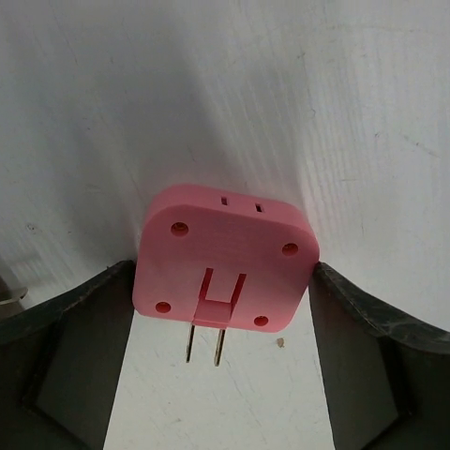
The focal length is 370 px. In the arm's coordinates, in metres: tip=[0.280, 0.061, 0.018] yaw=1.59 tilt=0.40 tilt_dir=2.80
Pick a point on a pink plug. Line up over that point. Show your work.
Pink plug: pixel (224, 248)
Where the gripper would land: (222, 269)
Offset right in the picture ≈ -0.001 m
Offset up in the picture ≈ 0.018 m
Picture right, in the arm's axes = (cos(yaw), sin(yaw)) = (cos(1.59), sin(1.59)) = (-0.019, 1.000)
Picture up, in the arm's axes = (-sin(yaw), cos(yaw)) = (-1.000, -0.019)
Move = offset right · picture right + offset up · picture up = -0.001 · (-0.019, 1.000) + 0.018 · (-1.000, -0.019) = (-0.018, -0.001) m
Goal = tip + move = (0.280, 0.061) + (-0.018, -0.001) = (0.262, 0.060) m
Distance to move = √((-0.018)² + (-0.001)²) = 0.018 m
Lined up already (within 0.02 m)? 0.018 < 0.02, so yes
